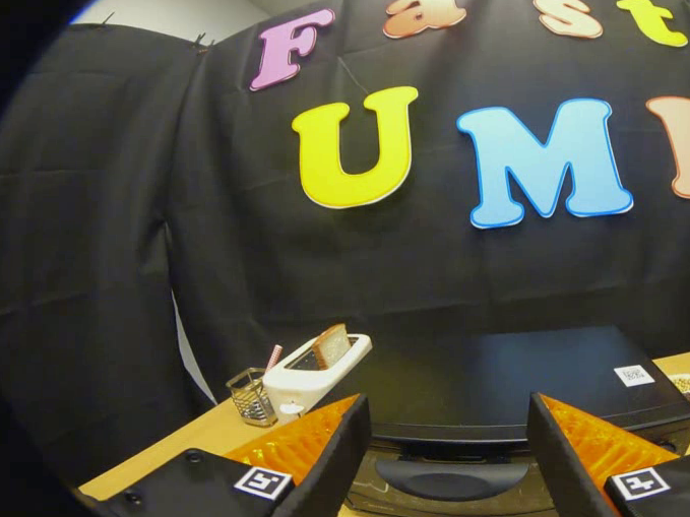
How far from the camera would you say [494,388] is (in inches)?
9.37

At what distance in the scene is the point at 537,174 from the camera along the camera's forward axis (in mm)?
534

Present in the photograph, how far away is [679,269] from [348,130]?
0.822m

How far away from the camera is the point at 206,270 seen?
0.882m

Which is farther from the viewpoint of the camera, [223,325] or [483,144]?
[223,325]

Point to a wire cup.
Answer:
(251, 396)

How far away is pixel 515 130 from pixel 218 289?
2.804 feet

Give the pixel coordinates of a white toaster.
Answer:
[312, 370]

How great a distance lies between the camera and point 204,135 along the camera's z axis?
0.869 meters

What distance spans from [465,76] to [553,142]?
259mm

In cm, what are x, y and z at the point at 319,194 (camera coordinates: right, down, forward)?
(-6.3, -16.2, 72.9)

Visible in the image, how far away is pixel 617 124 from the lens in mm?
443

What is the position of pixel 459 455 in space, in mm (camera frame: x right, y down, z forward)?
(63, 151, 170)

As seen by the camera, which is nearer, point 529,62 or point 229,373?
point 529,62

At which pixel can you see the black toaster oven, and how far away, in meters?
(500, 381), 0.248 meters

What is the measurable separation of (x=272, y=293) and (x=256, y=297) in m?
0.058

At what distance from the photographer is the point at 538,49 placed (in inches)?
19.60

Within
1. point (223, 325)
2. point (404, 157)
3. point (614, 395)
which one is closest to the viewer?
point (614, 395)

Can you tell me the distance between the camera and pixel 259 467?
78 mm

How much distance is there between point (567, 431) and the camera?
8.1cm
